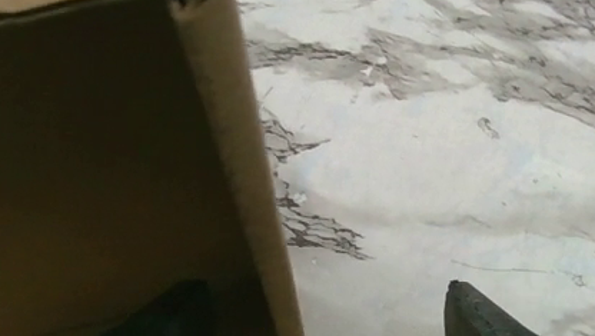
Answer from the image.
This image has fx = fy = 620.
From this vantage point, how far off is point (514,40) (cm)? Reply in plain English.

The distance from the camera to point (514,40) is 29.5 cm.

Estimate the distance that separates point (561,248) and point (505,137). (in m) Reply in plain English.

The direct distance between point (561,248) and point (505,137) works out to 0.056 m.

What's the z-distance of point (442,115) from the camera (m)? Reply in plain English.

Looking through the camera, point (442,115) is about 0.272 m away.

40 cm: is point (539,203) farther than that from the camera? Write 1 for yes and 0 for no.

0

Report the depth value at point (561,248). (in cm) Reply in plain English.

In this image, the depth of point (561,248) is roughly 23.0 cm.

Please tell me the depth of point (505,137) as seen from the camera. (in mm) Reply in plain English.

Point (505,137) sits 262 mm from the camera.

